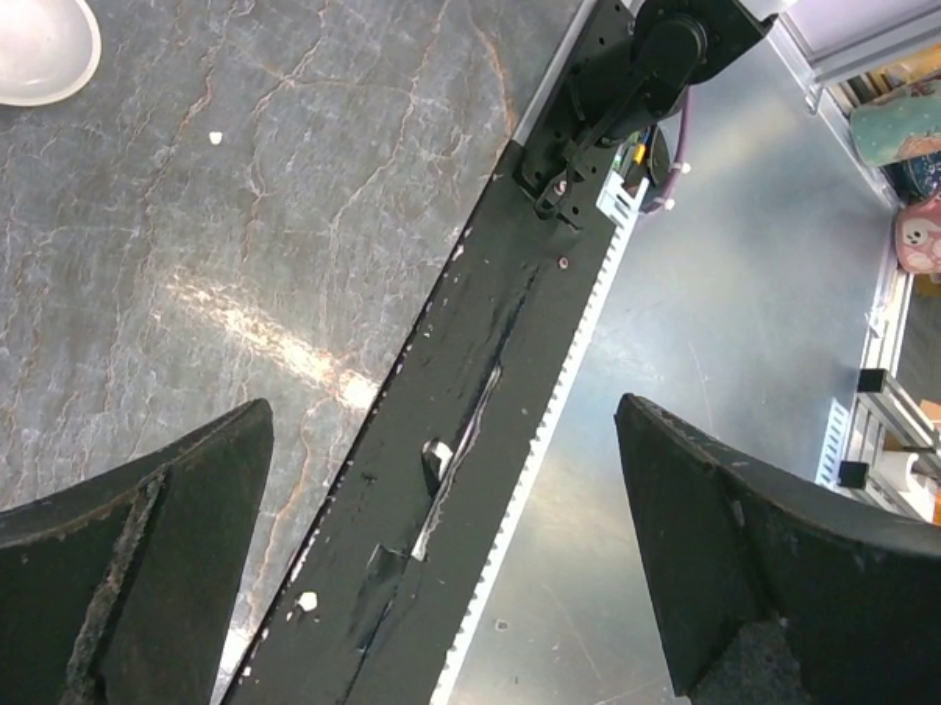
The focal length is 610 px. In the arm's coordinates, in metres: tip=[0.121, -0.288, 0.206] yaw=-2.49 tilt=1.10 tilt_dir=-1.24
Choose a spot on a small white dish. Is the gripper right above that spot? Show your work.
Small white dish: pixel (21, 33)
Spot straight below the gripper: (246, 412)
Error right in the picture ≈ -0.109 m
Error up in the picture ≈ 0.162 m
Picture right, in the arm's axes = (cos(yaw), sin(yaw)) = (cos(-2.49), sin(-2.49)) = (-0.795, -0.606)
Picture up, in the arm's axes = (-sin(yaw), cos(yaw)) = (0.606, -0.795)
Move = error right * picture right + error up * picture up = -0.109 * (-0.795, -0.606) + 0.162 * (0.606, -0.795) = (0.185, -0.063) m
Target = tip + move = (0.121, -0.288) + (0.185, -0.063) = (0.306, -0.351) m
Length of the move = sqrt(0.185^2 + (-0.063)^2) = 0.195 m
Lined up (within 0.02 m)? 0.195 >= 0.02, so no
